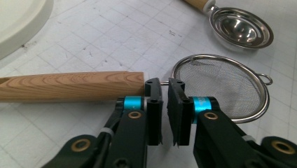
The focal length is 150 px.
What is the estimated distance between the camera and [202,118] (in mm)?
67

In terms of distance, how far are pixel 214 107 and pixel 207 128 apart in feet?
0.06

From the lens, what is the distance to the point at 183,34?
174mm

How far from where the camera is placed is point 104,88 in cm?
10.0

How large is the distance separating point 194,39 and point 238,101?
0.274 ft

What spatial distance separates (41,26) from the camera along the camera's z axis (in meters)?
0.15

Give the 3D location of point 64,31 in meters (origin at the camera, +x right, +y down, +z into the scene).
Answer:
(-0.084, -0.053, 0.152)

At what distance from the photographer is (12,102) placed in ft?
0.33

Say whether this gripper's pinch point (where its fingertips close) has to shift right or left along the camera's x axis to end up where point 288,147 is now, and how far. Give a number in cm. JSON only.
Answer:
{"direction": "right", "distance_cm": 3.9}

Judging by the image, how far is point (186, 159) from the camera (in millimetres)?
105

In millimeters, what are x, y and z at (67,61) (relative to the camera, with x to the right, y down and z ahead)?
(-71, -20, 134)

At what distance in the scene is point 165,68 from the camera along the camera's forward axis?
0.14m

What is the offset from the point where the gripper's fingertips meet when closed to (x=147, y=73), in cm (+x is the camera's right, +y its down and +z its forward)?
(-1.1, -1.7, 2.5)

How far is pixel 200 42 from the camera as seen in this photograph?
171mm

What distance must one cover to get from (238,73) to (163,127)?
3.78 inches

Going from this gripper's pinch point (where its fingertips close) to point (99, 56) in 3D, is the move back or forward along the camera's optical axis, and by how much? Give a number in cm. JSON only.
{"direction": "forward", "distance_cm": 2.7}

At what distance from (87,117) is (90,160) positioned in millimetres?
66

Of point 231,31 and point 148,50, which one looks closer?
point 148,50

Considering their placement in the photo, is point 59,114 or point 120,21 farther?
point 120,21

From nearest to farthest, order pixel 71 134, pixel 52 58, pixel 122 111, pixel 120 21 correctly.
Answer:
pixel 122 111 < pixel 71 134 < pixel 52 58 < pixel 120 21

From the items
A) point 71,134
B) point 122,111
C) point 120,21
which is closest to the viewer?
point 122,111

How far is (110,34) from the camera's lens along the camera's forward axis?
15.8cm

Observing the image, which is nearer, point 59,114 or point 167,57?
point 59,114

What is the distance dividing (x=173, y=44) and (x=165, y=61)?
2.7 centimetres

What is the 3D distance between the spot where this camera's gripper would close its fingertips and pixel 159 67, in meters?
0.04

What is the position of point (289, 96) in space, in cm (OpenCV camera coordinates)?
(13.7, 1.3, 14.7)
